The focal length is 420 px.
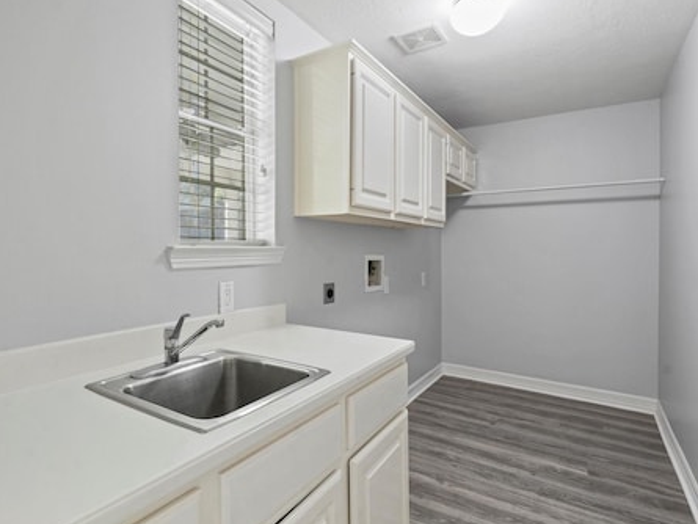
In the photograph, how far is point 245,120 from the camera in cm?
179

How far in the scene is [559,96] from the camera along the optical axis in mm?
3376

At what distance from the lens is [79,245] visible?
1.13 metres

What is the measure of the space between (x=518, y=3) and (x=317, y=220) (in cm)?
141

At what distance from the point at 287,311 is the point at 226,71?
1.11 m

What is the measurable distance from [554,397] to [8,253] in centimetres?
396

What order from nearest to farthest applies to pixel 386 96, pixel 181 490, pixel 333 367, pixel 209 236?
1. pixel 181 490
2. pixel 333 367
3. pixel 209 236
4. pixel 386 96

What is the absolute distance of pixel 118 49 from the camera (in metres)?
1.22

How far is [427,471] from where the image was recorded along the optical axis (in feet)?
7.87

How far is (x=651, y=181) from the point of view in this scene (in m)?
3.29

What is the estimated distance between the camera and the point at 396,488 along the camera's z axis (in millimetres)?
1537

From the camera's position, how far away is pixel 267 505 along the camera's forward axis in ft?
2.96

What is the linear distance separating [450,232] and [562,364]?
4.80 ft

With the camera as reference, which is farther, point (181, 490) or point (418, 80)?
point (418, 80)

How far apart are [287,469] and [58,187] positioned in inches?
38.3

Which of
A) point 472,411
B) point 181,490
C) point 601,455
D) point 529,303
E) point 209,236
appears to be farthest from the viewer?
point 529,303

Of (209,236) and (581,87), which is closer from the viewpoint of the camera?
(209,236)

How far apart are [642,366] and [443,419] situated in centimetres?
167

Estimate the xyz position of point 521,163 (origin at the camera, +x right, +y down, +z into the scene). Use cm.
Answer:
(150, -88, 392)

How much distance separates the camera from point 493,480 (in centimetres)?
235

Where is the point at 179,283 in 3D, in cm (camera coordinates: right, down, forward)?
(-62, 8, 143)

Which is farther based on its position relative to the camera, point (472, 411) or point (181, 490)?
point (472, 411)

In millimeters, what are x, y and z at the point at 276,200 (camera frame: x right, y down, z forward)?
(-344, -289, 1896)
